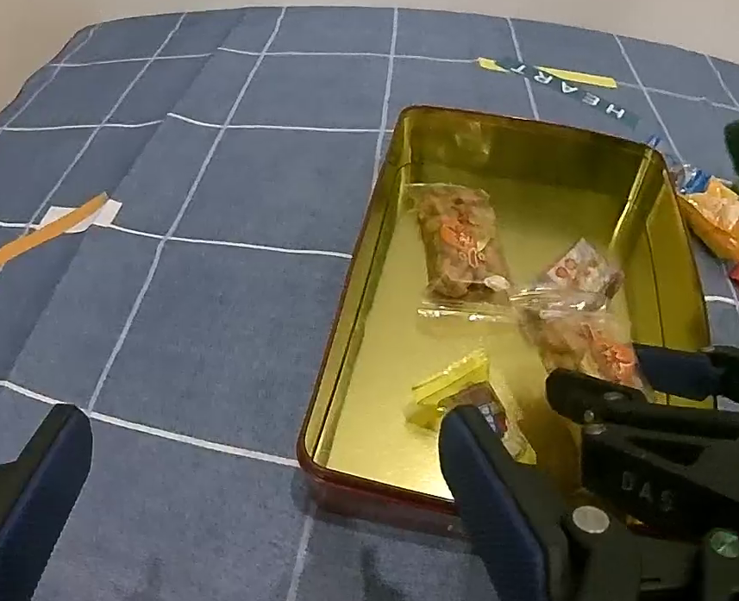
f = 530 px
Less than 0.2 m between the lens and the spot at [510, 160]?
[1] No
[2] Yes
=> 1
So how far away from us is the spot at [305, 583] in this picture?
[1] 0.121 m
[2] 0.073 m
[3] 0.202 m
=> 3
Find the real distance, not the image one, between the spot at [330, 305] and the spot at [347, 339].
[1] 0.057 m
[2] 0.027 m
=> 1
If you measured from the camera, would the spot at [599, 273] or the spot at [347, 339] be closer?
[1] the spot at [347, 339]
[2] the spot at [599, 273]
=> 1
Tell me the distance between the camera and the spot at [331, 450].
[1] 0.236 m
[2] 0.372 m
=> 1
